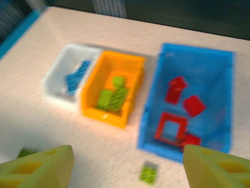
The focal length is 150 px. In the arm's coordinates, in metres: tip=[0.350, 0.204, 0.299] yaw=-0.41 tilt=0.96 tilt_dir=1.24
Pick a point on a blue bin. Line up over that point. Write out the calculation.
Blue bin: at (195, 53)
Where the gripper would land: (142, 170)
Error right in the image ≈ 0.134 m
Error up in the image ≈ 0.228 m
Image right, in the arm's axes = (cos(yaw), sin(yaw)) = (cos(-0.41), sin(-0.41)) = (0.917, -0.399)
Image up, in the arm's axes = (-sin(yaw), cos(yaw)) = (0.399, 0.917)
Move = error right × image right + error up × image up = 0.134 × (0.917, -0.399) + 0.228 × (0.399, 0.917) = (0.214, 0.156) m
Target = tip + move = (0.350, 0.204) + (0.214, 0.156) = (0.564, 0.360) m
Distance to move = √(0.214² + 0.156²) = 0.265 m
Lined up to begin with (within 0.02 m)? 0.265 ≥ 0.02, so no
